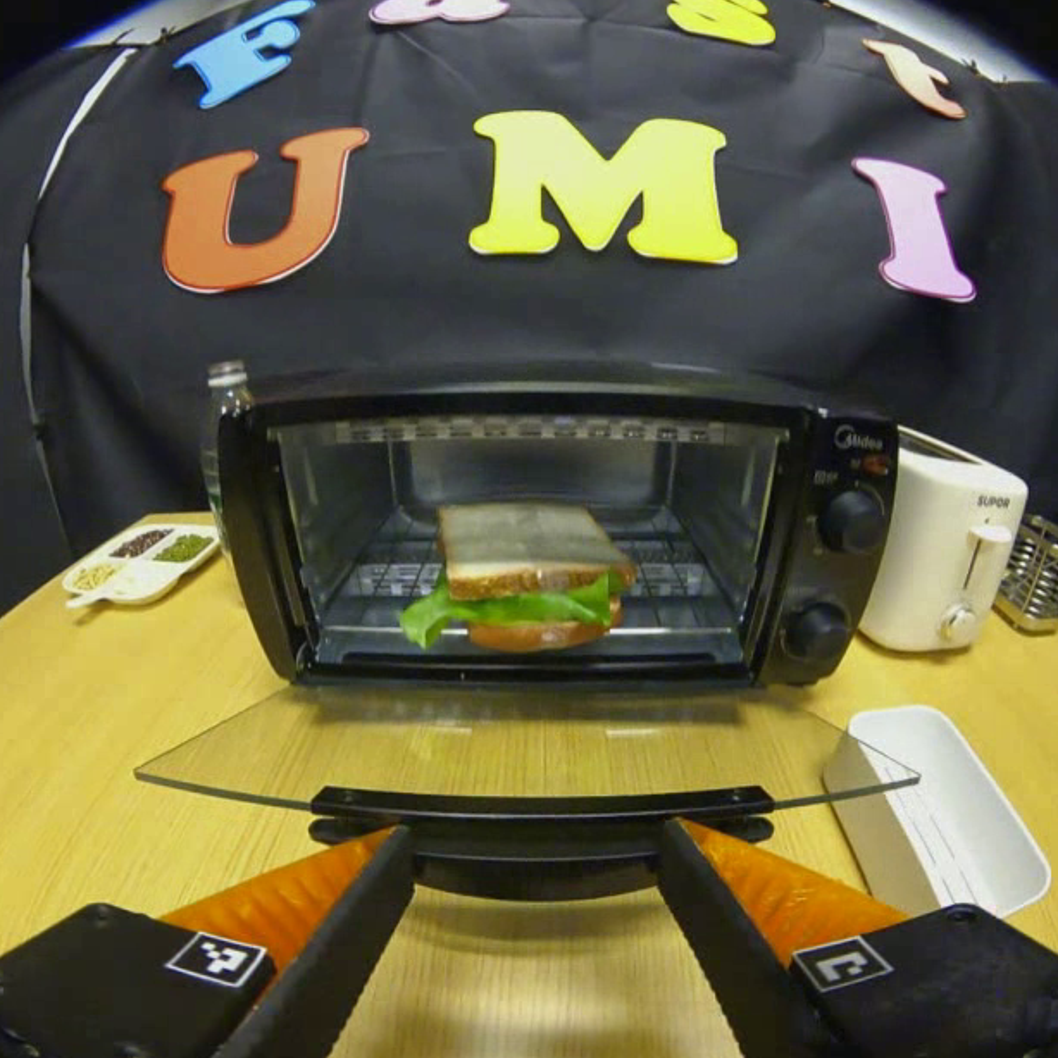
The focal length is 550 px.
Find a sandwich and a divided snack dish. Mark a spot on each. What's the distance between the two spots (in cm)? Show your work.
Sandwich: at (535, 572), depth ≈ 25.5 cm
Divided snack dish: at (121, 572), depth ≈ 39.6 cm
Gap across the image ≈ 38.7 cm
Depth gap = 39.6 - 25.5 = 14.1 cm
Distance = √(gap across the image² + depth gap²) = √(38.7² + 14.1²) = 41.2 cm
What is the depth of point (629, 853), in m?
0.137
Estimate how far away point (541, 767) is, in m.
0.258
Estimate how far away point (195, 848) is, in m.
0.195
